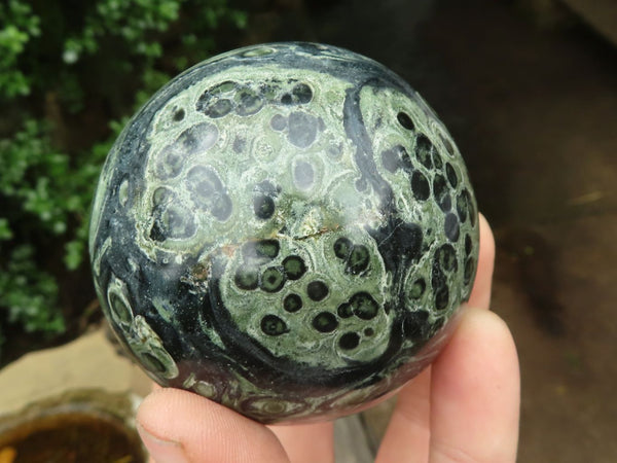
- width across the stromatolite sphere located at column 284, row 232 (cm): 7.0
- the stromatolite sphere located at column 284, row 232 camera depth (cm): 16.2
